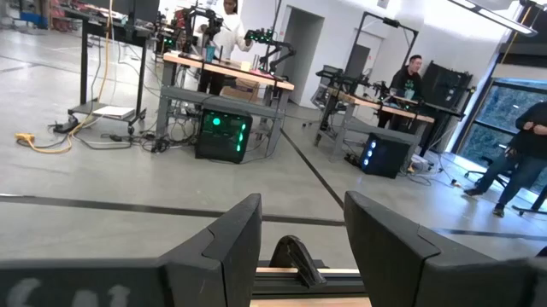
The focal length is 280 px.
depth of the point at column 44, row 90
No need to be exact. It's 3.04 m away.
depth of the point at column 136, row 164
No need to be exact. It's 2.19 m away.
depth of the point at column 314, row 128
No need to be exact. It's 4.72 m away.
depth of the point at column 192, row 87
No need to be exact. It's 2.84 m away.
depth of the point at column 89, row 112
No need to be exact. It's 2.56 m away.
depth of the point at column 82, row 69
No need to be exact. It's 2.74 m away.
